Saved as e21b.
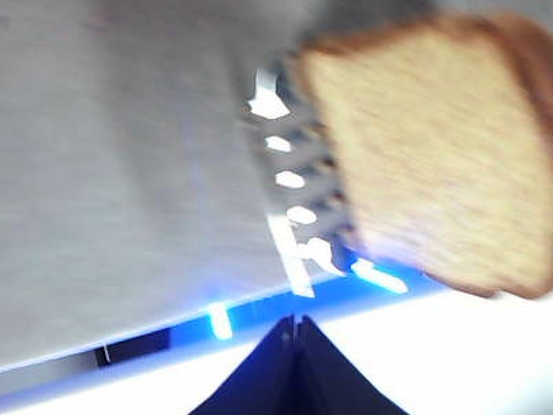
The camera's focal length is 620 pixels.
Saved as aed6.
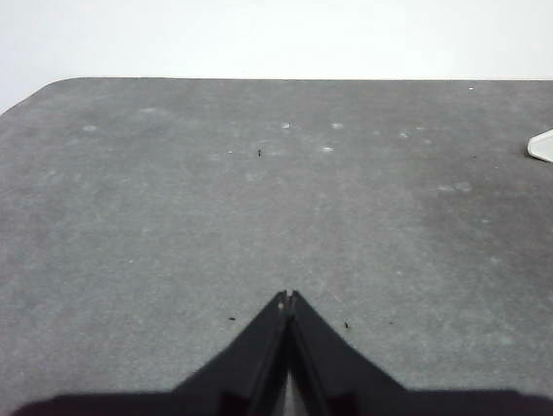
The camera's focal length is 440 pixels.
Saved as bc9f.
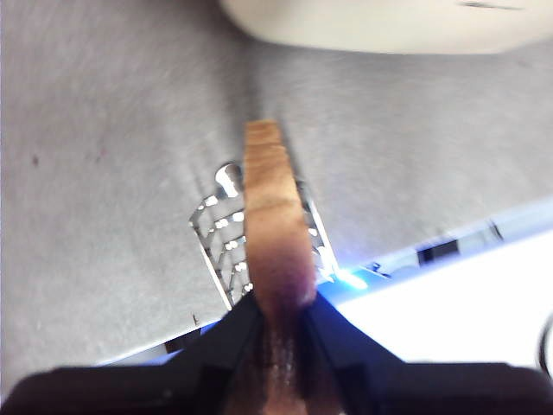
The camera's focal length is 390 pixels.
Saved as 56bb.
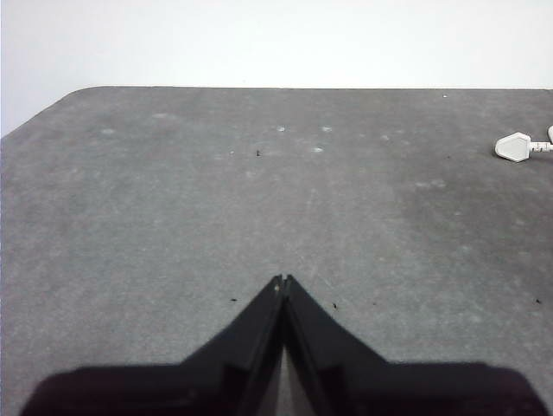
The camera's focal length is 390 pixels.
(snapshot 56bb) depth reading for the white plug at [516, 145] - 46.3cm
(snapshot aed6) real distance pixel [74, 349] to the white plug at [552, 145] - 47.2cm
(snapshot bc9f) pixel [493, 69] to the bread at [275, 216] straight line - 31.7cm
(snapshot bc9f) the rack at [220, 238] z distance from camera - 30.4cm
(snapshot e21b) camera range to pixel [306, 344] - 11.5cm
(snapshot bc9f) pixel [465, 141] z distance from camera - 33.9cm
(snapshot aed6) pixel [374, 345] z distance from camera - 25.8cm
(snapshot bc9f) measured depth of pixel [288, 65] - 29.6cm
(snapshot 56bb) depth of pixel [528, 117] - 58.8cm
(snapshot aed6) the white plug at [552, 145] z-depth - 45.6cm
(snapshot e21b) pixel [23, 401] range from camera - 30.0cm
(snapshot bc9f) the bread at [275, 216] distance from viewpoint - 10.4cm
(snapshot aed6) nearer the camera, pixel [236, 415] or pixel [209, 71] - Pixel [236, 415]
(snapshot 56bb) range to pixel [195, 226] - 35.1cm
